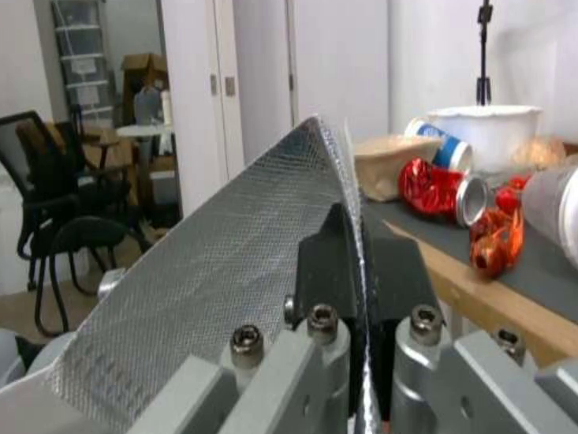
<question>Compare the spot at <66, 223> with the bag @ <223, 274>: which one is closer to the camera? Return JSON.</question>
<answer>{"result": "bag @ <223, 274>"}</answer>
<question>How far does the spot at <292, 40> lie from the point of view of this shot? Give it in millimeters. Return JSON.</question>
<answer>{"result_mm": 1297}</answer>
<question>Between the bag @ <223, 274> and the spot at <341, 251>, what's the distance? Give it in millimeters. Return JSON.</question>
<answer>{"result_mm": 75}</answer>
